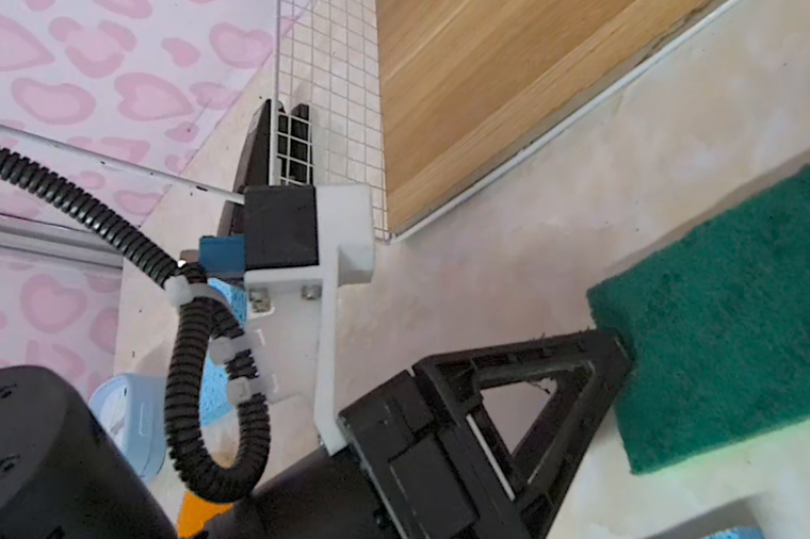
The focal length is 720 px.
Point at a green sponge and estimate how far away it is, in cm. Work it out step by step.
Location: (778, 317)
Opposite edges: (710, 219), (804, 418)
Span in the image = sqrt((804 - 710)^2 + (418 - 219)^2) = 220 px
Physical span: about 6.8 cm
Distance = focal length * physical span / span in the image = 720 * 6.8 / 220 = 22.3 cm
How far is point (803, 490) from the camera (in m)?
0.231
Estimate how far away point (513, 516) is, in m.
0.217
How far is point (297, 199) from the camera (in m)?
0.251
